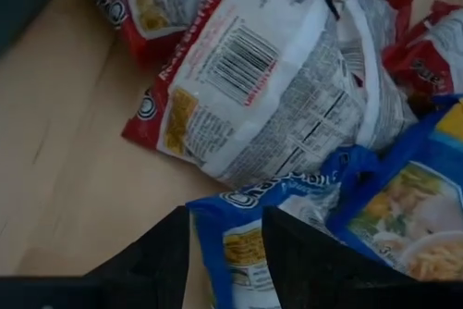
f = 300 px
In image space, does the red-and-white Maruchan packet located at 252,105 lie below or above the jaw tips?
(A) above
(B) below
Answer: (A)
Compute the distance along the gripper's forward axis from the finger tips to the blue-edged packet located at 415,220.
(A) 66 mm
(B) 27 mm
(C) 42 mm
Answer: (C)
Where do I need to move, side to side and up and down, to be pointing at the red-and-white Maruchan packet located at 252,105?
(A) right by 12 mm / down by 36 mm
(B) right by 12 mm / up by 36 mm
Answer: (B)
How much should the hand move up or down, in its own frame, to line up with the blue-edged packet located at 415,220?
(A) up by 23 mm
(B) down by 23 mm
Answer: (B)
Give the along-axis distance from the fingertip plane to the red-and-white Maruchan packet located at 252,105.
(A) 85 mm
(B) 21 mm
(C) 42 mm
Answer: (C)
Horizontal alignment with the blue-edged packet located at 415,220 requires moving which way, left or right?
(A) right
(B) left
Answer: (A)
